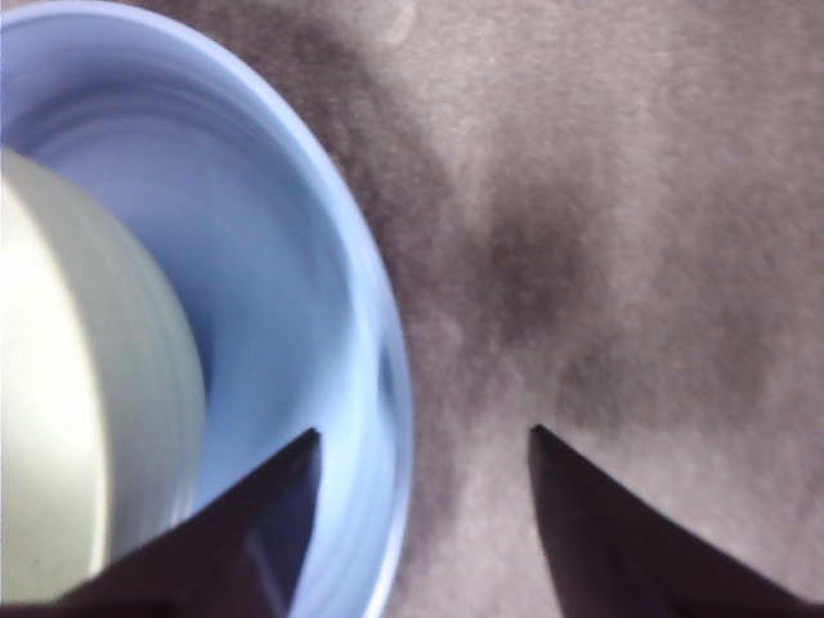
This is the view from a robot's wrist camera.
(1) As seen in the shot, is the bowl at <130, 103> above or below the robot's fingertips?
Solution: Above.
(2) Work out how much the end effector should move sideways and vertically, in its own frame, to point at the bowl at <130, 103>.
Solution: 3.2 inches left, then 2.6 inches up.
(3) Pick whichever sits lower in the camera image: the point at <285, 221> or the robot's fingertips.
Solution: The robot's fingertips.
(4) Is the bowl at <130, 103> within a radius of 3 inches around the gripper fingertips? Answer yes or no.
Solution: No.
